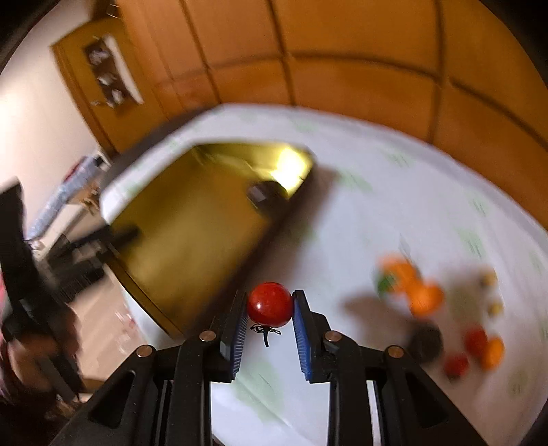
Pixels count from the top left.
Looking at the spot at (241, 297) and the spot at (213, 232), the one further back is the spot at (213, 232).
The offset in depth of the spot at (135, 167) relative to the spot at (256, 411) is 0.391 m.
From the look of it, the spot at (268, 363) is 0.176 m from the camera.
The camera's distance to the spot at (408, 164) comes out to 0.288 m.
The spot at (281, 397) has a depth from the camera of 0.153 m.
